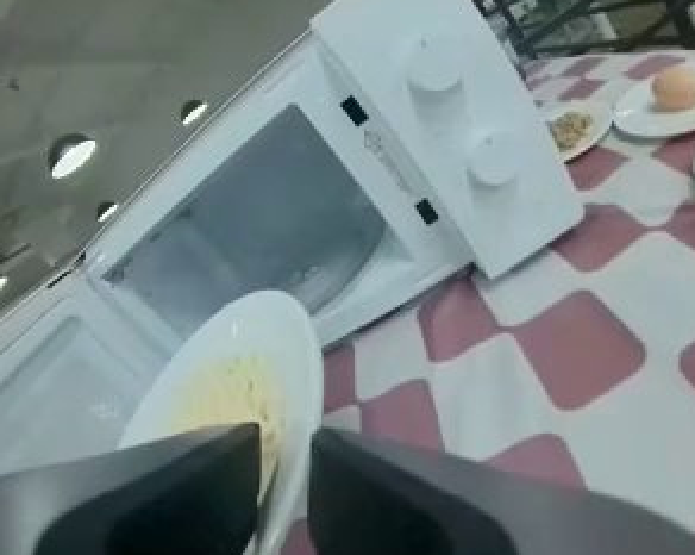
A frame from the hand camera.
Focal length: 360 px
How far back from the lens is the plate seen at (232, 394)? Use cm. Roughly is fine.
15

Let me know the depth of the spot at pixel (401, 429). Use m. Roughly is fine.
0.25

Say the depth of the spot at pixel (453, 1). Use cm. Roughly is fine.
19

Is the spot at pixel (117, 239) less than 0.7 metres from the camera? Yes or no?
Yes

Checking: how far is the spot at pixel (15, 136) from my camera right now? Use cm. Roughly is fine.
256

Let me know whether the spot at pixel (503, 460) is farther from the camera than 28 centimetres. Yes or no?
No

